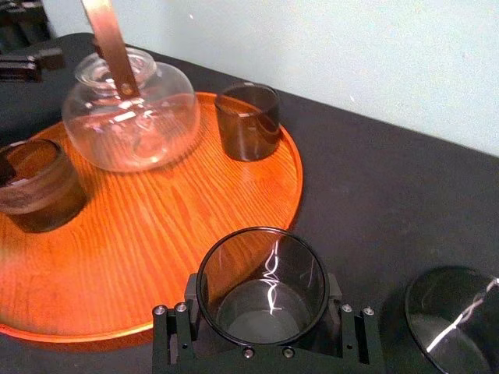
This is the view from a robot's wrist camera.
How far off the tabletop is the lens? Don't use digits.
twenty-one centimetres
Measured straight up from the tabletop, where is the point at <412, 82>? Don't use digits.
five centimetres
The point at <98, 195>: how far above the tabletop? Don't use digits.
zero centimetres
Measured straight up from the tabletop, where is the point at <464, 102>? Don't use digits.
four centimetres
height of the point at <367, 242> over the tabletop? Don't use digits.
zero centimetres
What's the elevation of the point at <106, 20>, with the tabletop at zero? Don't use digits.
fifteen centimetres
